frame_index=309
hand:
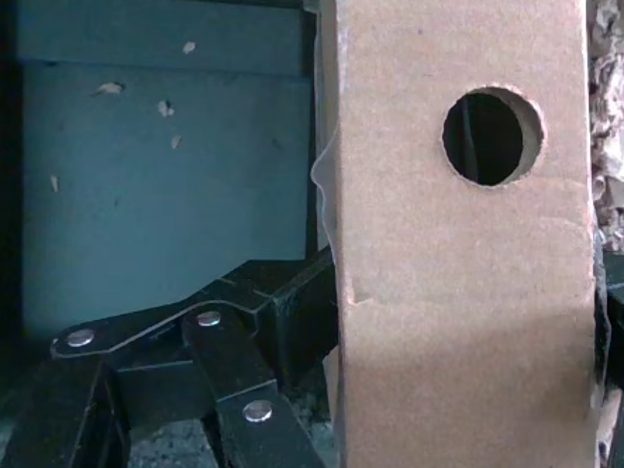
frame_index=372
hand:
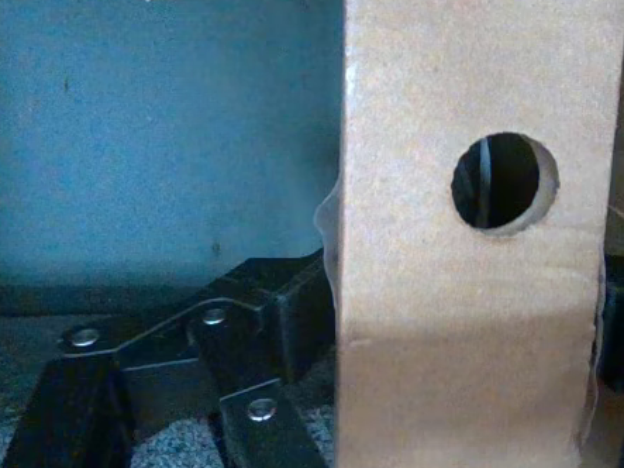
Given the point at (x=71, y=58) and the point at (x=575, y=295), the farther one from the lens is the point at (x=71, y=58).
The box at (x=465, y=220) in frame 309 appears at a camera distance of 0.116 metres.
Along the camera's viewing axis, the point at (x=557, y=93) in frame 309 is 0.113 metres out.
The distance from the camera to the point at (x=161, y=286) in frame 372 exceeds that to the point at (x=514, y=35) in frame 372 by 0.185 metres.
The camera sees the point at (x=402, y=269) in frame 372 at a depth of 0.116 metres.
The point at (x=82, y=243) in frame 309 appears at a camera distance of 0.396 metres.
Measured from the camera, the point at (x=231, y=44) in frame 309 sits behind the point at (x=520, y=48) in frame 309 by 0.249 metres.
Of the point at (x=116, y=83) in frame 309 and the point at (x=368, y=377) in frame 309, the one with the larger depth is the point at (x=116, y=83) in frame 309.
